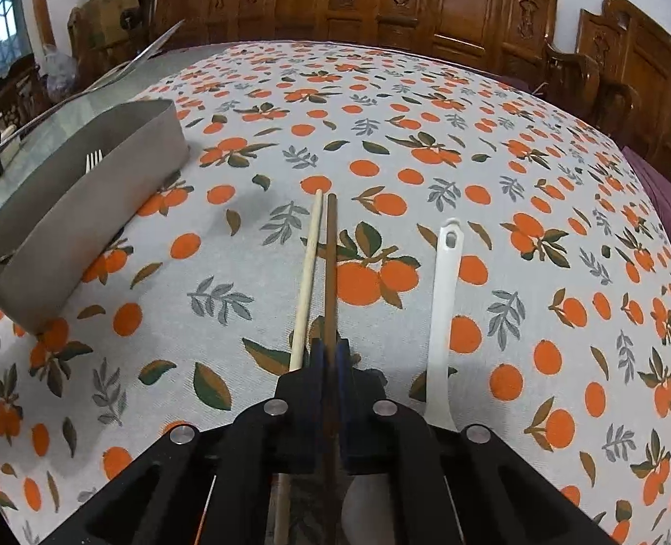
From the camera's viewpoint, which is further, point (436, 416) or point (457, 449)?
point (436, 416)

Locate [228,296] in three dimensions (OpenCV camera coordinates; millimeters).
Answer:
(-55, 12, 148)

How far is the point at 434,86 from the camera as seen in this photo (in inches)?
13.57

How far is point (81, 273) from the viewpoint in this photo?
0.489 feet

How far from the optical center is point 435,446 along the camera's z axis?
6.2 cm

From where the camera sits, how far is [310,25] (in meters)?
0.953

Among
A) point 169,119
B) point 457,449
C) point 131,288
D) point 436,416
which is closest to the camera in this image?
point 457,449

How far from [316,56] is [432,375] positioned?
1.736 feet

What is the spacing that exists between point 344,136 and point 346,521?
0.262 meters

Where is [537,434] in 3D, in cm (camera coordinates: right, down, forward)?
(9.8, 7.7, 10.4)

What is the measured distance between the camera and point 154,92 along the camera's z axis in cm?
36.8

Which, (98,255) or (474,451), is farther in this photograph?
(98,255)

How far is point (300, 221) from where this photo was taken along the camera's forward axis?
0.179 m

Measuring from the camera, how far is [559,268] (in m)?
0.162

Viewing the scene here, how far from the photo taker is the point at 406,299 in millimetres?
148

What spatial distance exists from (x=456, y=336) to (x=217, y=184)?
186mm

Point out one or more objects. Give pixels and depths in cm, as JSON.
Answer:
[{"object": "tray", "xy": [87, 200], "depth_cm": 13.9}, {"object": "dark brown chopstick", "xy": [331, 258], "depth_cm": 16.2}, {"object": "white plastic spoon", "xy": [443, 312], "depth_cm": 14.3}, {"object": "light chopstick", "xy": [307, 278], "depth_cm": 15.4}]

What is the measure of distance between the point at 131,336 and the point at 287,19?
4.684 feet
